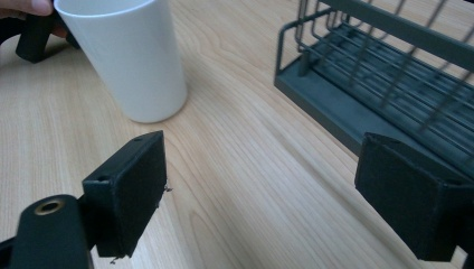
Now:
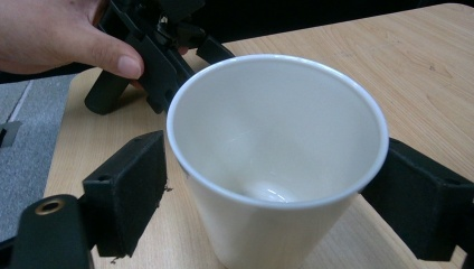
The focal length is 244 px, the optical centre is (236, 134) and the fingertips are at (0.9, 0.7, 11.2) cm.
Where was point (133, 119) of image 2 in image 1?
[61, 62]
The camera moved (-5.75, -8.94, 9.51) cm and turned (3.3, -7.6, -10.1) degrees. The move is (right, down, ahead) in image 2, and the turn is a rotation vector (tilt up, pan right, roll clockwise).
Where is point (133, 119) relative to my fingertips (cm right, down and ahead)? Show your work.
Same point in image 1: (61, 62)
Lens distortion: small
Without the rotation = (61, 62) rotated by (-3.3, 7.6, 10.1) degrees = (121, 58)
Shift in y = 58 - 119 = -61 px
Pixels from centre = 58 - 134 = -76 px
Depth = (focal length * move down - pixels from centre * move ahead) / shift = (244 * (-8.94) - (-76) * 9.51) / (-61) = (-2181.36 - (-722.76)) / (-61) = -1458.6 / (-61) = 23.9 cm
Right of the camera = (x - centre x) * depth / focal length = (133 - 236) * 23.9 / 244 = -10.1 cm
Down from the camera = (y - centre y) * depth / focal length = (119 - 134) * 23.9 / 244 = -1.5 cm
From the fingertips = (right, down, depth) - fingertips = (-10.1, -1.5, 23.9) - (0.9, 0.7, 11.2) = (-11.0, -2.2, 12.7) cm
Would the fingertips close on that exact spot? no
